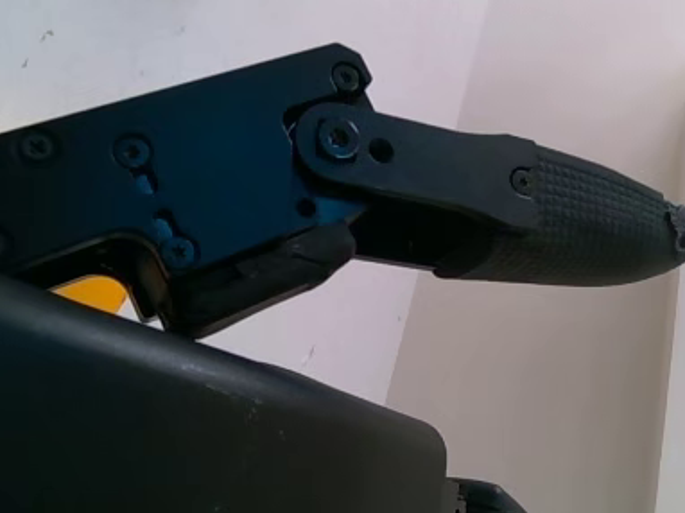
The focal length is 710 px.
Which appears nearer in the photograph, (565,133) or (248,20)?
(248,20)

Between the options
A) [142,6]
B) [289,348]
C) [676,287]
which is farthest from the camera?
[676,287]

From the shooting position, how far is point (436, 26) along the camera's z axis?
0.579 meters

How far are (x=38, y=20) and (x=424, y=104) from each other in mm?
377

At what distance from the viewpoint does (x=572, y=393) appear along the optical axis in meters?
0.743

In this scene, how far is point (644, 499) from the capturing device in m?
0.656

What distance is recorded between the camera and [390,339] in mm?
573

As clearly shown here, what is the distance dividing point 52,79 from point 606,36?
77.9cm

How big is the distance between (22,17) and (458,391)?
639 millimetres

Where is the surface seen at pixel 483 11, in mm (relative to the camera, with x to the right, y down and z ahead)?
(138, -240, 683)

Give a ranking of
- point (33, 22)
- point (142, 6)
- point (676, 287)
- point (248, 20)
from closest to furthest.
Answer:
point (33, 22) → point (142, 6) → point (248, 20) → point (676, 287)

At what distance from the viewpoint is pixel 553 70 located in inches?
34.34

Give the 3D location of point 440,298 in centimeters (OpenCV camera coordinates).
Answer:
(11.6, 5.0, 83.0)

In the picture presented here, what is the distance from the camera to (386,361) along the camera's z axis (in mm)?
571

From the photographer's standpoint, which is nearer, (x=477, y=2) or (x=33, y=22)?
(x=33, y=22)

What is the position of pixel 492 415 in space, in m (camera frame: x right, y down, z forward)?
(0.165, 0.174, 0.765)

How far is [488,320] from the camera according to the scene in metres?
0.801

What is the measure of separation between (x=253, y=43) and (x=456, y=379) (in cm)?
52.6

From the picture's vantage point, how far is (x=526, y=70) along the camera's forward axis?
88.4 centimetres

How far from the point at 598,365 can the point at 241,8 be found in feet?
1.855

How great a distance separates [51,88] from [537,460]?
0.632m

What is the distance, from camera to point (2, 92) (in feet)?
0.779

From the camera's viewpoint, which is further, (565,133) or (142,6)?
(565,133)
